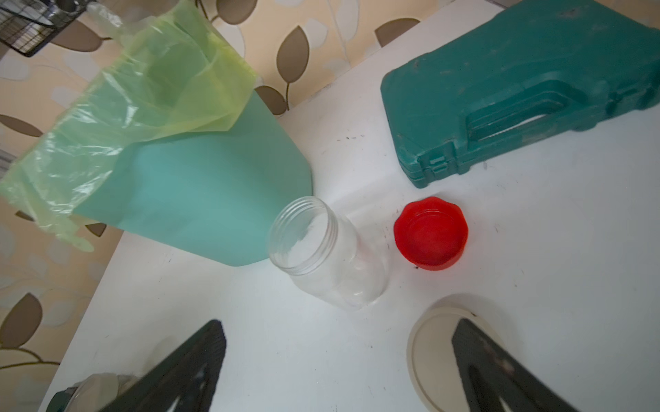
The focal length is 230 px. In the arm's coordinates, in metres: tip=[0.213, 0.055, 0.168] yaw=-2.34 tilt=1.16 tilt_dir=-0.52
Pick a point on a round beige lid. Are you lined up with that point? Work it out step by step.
Round beige lid: at (429, 354)
Spot straight below the gripper: (421, 360)
Offset right in the image ≈ 0.009 m
Offset up in the image ≈ 0.004 m
Image right, in the arm's axes = (cos(yaw), sin(yaw)) = (cos(-2.34), sin(-2.34)) = (-0.696, -0.718)
Image up, in the arm's axes = (-sin(yaw), cos(yaw)) = (0.718, -0.696)
Move = offset right × image right + offset up × image up = 0.009 × (-0.696, -0.718) + 0.004 × (0.718, -0.696) = (-0.003, -0.009) m
Target = tip + move = (0.213, 0.055) + (-0.003, -0.009) = (0.210, 0.046) m
Length of the move = √((-0.003)² + (-0.009)²) = 0.009 m
Lined up (within 0.02 m)? 0.009 < 0.02, so yes
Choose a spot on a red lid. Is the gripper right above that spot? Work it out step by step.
Red lid: at (429, 225)
Spot straight below the gripper: (421, 360)
Offset right in the image ≈ 0.034 m
Offset up in the image ≈ 0.123 m
Image right, in the arm's axes = (cos(yaw), sin(yaw)) = (cos(-2.34), sin(-2.34)) = (-0.696, -0.718)
Image up, in the arm's axes = (-sin(yaw), cos(yaw)) = (0.718, -0.696)
Move = offset right × image right + offset up × image up = 0.034 × (-0.696, -0.718) + 0.123 × (0.718, -0.696) = (0.065, -0.110) m
Target = tip + move = (0.213, 0.055) + (0.065, -0.110) = (0.278, -0.055) m
Length of the move = √(0.065² + (-0.110)²) = 0.128 m
Lined up (within 0.02 m)? 0.128 ≥ 0.02, so no
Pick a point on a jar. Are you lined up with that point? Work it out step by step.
Jar: at (317, 248)
Spot straight below the gripper: (421, 360)
Offset right in the image ≈ -0.046 m
Offset up in the image ≈ 0.068 m
Image right, in the arm's axes = (cos(yaw), sin(yaw)) = (cos(-2.34), sin(-2.34)) = (-0.696, -0.718)
Image up, in the arm's axes = (-sin(yaw), cos(yaw)) = (0.718, -0.696)
Move = offset right × image right + offset up × image up = -0.046 × (-0.696, -0.718) + 0.068 × (0.718, -0.696) = (0.081, -0.014) m
Target = tip + move = (0.213, 0.055) + (0.081, -0.014) = (0.294, 0.041) m
Length of the move = √(0.081² + (-0.014)²) = 0.082 m
Lined up (within 0.02 m)? 0.082 ≥ 0.02, so no
